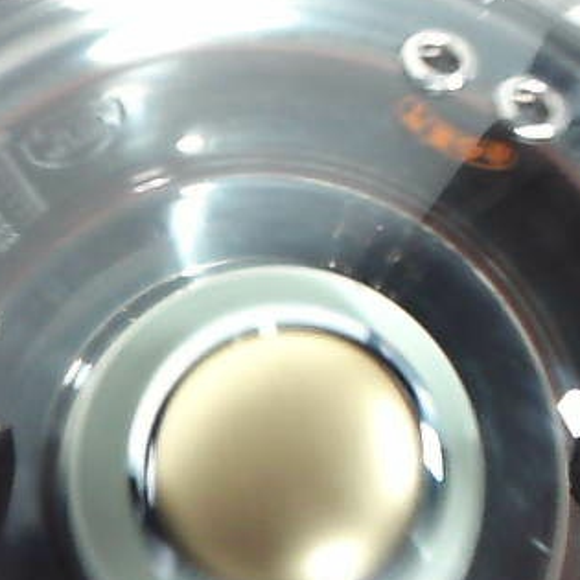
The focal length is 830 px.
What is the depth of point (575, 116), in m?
0.207
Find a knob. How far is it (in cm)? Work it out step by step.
Position in the image: (282, 464)
Edges: (167, 403), (412, 522)
Span in pixels = √((412 - 167)² + (522 - 403)²) = 272 px
Physical span ≈ 4.1 cm
Distance = focal length × physical span / span in pixels = 830 × 4.1 / 272 = 12.5 cm
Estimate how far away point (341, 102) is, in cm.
22.4
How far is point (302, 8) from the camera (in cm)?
21.0
